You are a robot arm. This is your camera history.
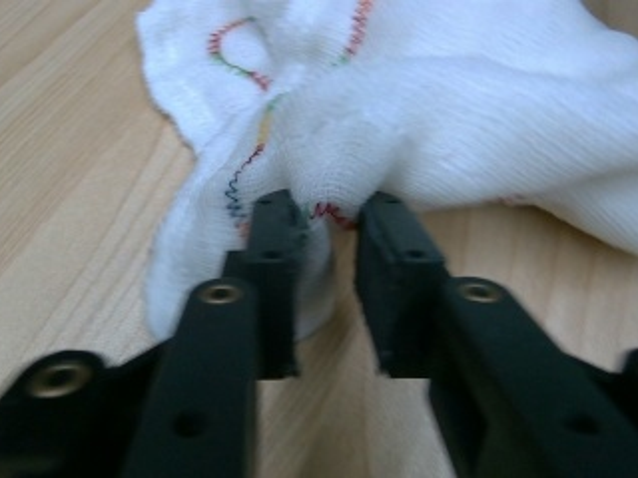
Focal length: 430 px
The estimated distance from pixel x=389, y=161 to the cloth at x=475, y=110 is 20 mm.
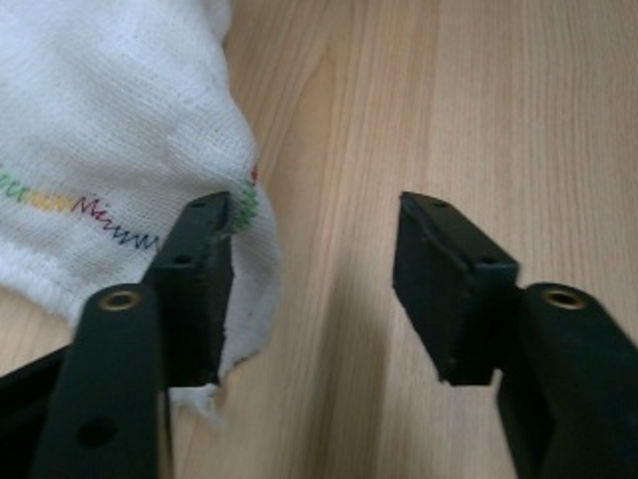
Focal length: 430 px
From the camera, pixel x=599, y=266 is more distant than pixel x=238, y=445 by 28 mm.
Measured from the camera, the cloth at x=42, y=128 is 100 mm away.
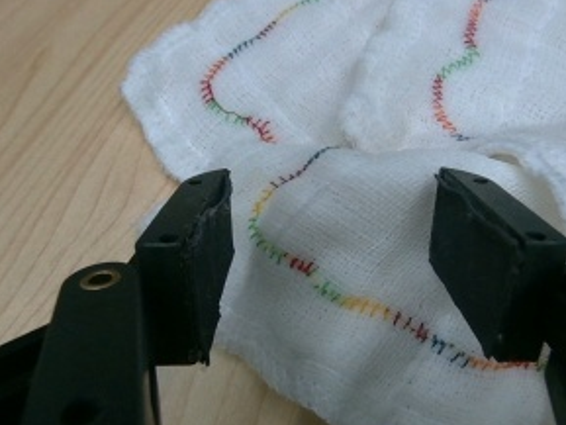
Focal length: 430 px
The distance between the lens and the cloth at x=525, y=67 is 146 mm.
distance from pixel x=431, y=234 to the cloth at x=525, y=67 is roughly 88 mm
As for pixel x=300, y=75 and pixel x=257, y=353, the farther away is pixel x=300, y=75.
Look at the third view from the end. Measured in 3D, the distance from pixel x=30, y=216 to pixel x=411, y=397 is 123 mm.
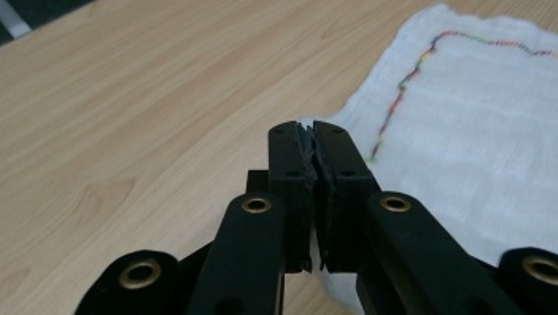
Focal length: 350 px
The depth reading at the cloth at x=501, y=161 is 202 mm.
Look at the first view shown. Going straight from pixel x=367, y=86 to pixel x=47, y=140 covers 112 mm.
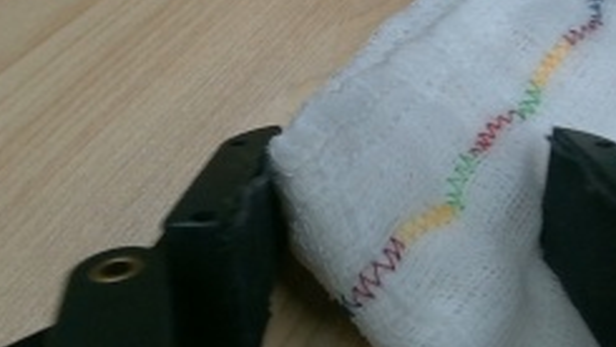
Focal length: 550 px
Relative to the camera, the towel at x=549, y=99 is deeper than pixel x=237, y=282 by 30 mm.
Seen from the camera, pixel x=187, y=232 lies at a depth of 71 mm.
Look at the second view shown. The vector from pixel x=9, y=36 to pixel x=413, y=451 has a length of 144 mm.
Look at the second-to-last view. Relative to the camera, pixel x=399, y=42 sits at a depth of 266 mm.
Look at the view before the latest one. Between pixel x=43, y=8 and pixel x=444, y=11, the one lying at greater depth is pixel x=43, y=8.
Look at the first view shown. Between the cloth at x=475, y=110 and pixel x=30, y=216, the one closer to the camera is the cloth at x=475, y=110.
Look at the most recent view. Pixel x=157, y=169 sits 117 mm from the camera.
